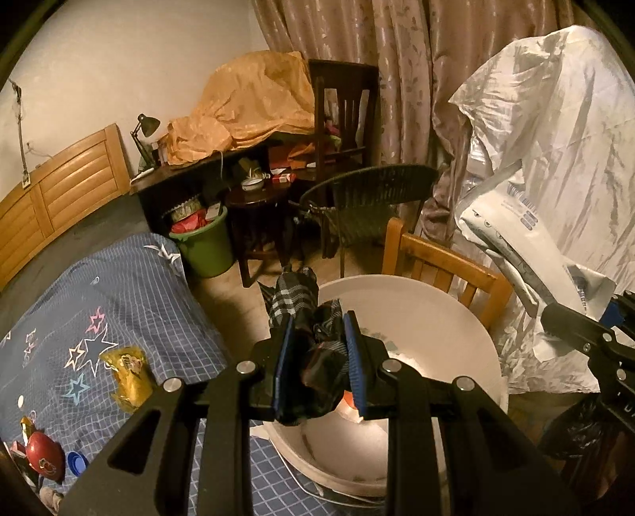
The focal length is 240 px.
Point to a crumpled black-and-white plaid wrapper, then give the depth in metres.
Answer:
[295, 297], 0.155 metres

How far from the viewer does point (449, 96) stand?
0.775 m

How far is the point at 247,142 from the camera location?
3.702 feet

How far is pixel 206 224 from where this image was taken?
3.599 feet

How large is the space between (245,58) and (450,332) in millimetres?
1770

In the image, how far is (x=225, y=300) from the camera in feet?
3.666

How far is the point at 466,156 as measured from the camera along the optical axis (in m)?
0.760

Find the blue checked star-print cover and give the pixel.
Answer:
[130, 293]

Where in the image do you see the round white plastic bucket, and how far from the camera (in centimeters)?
(436,317), 28.9 centimeters

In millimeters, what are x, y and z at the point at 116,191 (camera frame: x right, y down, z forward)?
(-1386, -484, 1180)

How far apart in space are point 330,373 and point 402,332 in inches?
11.20

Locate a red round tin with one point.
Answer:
[43, 455]

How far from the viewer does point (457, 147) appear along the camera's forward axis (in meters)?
0.815

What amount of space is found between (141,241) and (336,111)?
99.5 centimetres

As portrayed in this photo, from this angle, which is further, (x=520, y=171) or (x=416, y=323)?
(x=416, y=323)

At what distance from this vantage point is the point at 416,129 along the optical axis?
89.8cm

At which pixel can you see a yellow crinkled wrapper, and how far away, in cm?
(127, 376), 19.2 cm

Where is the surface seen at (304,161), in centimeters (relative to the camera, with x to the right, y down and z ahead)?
(-8.2, -54.0, 122.5)

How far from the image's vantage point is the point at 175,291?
41.8 centimetres

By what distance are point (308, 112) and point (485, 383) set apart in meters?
1.291

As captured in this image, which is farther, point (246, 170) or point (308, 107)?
point (246, 170)

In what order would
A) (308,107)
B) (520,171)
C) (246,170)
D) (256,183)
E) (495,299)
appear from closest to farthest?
(520,171)
(495,299)
(256,183)
(308,107)
(246,170)
